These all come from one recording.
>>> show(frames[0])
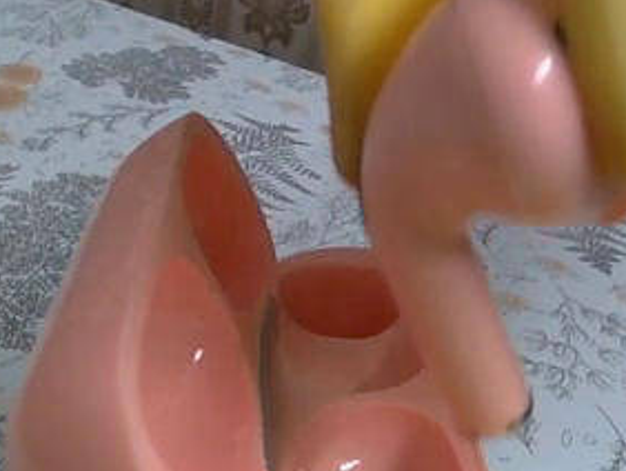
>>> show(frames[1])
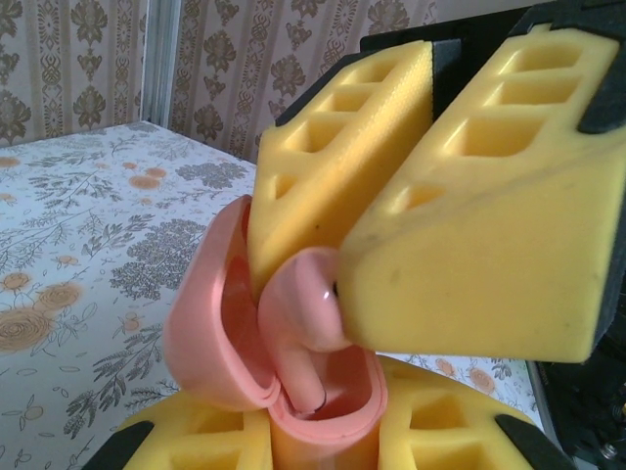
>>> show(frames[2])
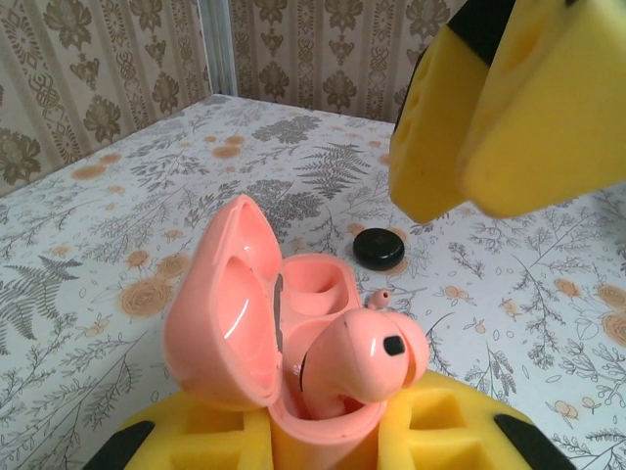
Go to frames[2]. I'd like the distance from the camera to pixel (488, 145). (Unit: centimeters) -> 7 cm.
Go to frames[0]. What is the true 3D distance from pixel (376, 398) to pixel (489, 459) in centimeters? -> 29 cm.
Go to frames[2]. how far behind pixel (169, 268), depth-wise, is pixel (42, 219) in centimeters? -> 6 cm.
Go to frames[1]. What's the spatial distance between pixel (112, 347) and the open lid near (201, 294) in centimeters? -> 29 cm.
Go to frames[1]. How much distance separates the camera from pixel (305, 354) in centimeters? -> 6 cm.
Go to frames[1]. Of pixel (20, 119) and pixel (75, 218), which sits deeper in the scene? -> Pixel (20, 119).
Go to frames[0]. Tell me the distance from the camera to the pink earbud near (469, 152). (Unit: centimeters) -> 5 cm.
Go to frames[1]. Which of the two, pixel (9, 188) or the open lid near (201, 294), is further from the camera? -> Pixel (9, 188).
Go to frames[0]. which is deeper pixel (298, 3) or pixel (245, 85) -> Pixel (298, 3).
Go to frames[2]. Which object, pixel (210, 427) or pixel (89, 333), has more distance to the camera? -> Pixel (89, 333).
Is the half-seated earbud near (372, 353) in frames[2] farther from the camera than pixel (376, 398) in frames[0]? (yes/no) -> No.
